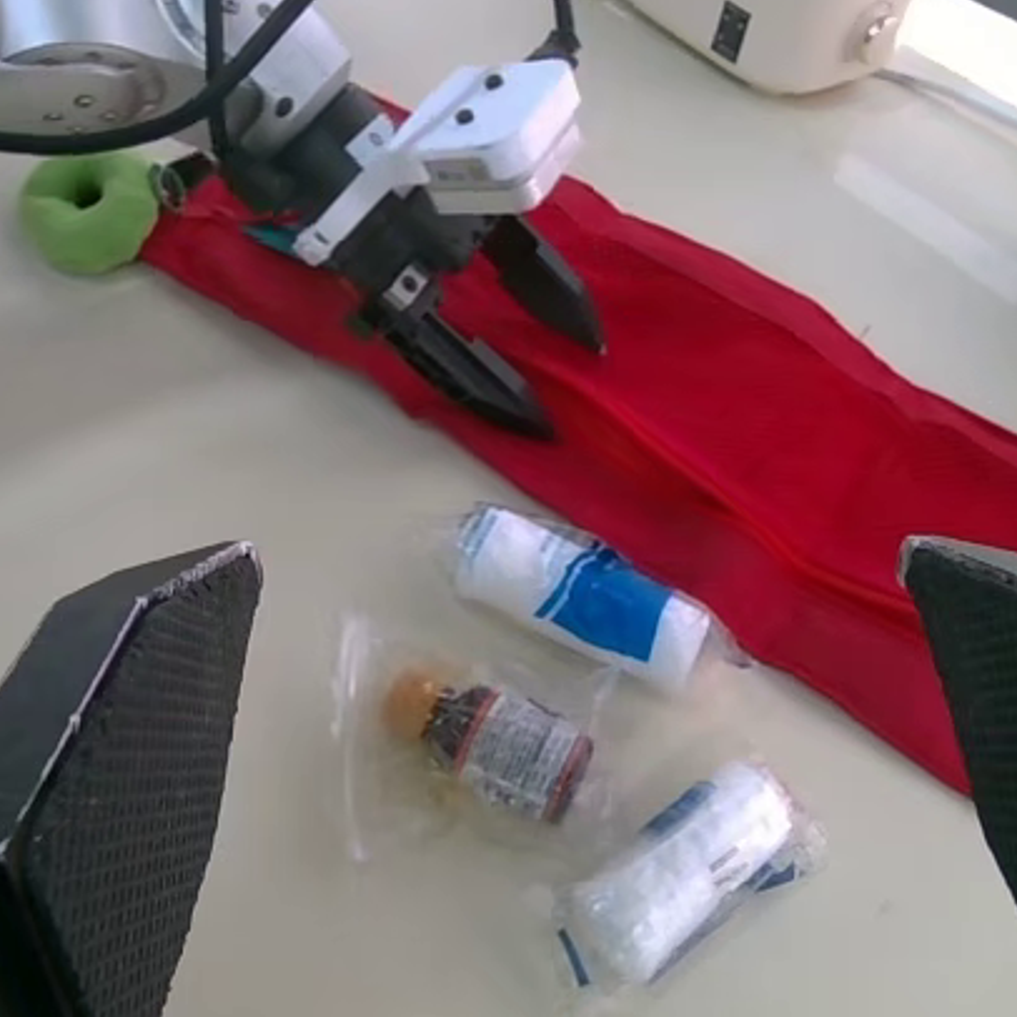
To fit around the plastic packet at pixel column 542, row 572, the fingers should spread 3 cm.
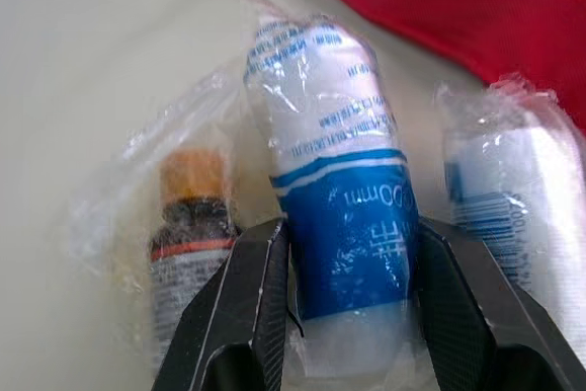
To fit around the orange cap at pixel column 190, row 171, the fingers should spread 2 cm.
